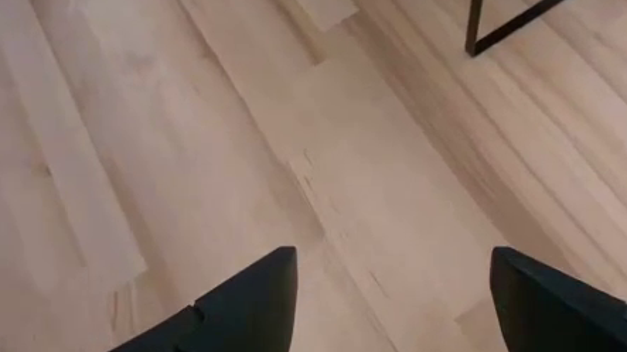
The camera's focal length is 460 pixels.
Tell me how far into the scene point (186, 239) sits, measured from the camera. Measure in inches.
15.4 inches.
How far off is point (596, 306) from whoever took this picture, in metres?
0.070 metres.
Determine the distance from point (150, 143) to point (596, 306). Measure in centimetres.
41.0 centimetres.
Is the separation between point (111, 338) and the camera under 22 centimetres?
No.
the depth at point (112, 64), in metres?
0.468 metres.
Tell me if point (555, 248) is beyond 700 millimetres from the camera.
No.
